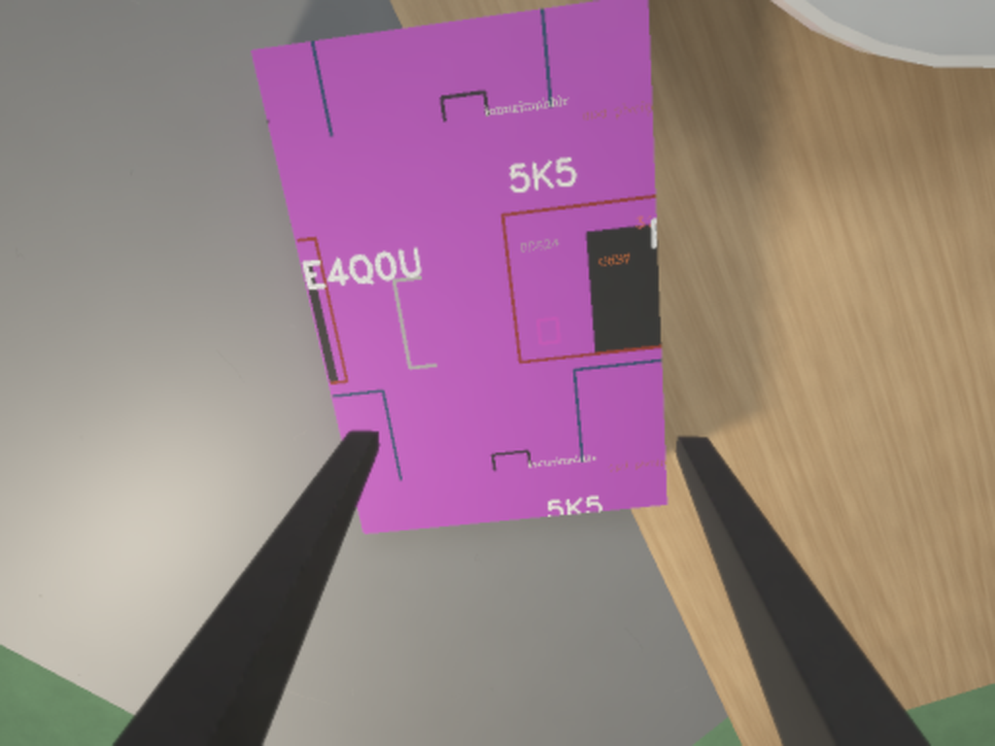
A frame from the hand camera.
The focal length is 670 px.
Q: Are the gripper fingertips closer than 0.5 m to the point at (x=570, y=649)? True or false?
A: true
Q: Along the gripper's pointing direction, how far is the fingertip plane from the book? Tell me briefly.
A: The book: 0.104 m.
Q: how far to strafe and how far to raise or lower to aim at the book
Tell me briefly.
A: Correction is 0.016 m to the left and 0.018 m up.
Q: How far to the side of the end effector does the point at (x=405, y=659) lie? Tell me briefly.
A: 0.059 m to the left, approximately.
